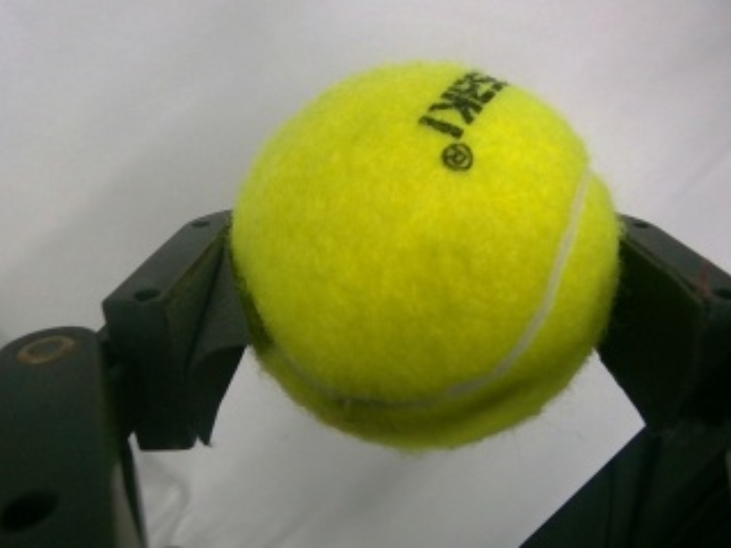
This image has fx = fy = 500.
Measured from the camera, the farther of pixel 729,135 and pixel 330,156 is pixel 729,135.
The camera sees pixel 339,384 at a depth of 7.7 cm.
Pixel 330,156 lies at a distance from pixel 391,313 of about 2.7 cm.
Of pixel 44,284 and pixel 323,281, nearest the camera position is pixel 323,281.
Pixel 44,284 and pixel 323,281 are 15.2 cm apart.
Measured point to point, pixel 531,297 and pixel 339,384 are 3.2 cm apart.
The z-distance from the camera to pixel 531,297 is 7.2 cm.
